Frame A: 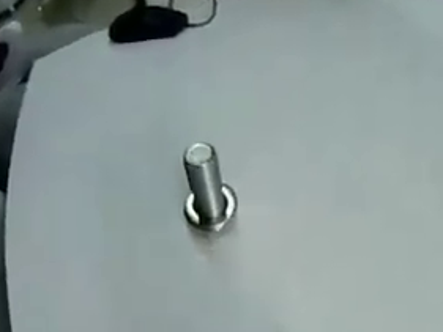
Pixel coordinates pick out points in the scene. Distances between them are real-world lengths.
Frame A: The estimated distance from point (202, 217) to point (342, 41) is 30.0 centimetres.
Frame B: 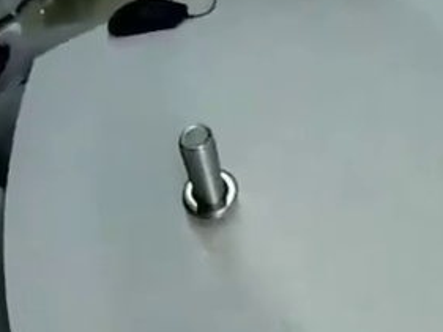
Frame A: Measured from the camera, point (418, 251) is 19.8 centimetres away.
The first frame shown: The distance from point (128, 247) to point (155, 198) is 4.3 centimetres.
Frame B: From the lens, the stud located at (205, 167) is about 18.3 centimetres away.
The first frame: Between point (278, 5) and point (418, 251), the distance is 40.9 centimetres.
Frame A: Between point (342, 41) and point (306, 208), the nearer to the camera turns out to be point (306, 208).
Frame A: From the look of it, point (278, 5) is 46.3 centimetres from the camera.
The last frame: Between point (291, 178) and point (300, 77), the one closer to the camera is point (291, 178).
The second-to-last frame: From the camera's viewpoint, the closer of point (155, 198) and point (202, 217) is point (202, 217).
